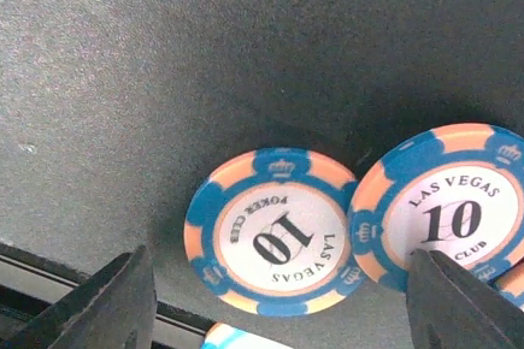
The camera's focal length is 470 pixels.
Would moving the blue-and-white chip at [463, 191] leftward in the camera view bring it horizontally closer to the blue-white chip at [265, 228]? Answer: yes
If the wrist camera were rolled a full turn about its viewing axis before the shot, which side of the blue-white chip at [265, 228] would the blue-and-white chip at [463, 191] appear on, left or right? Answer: right
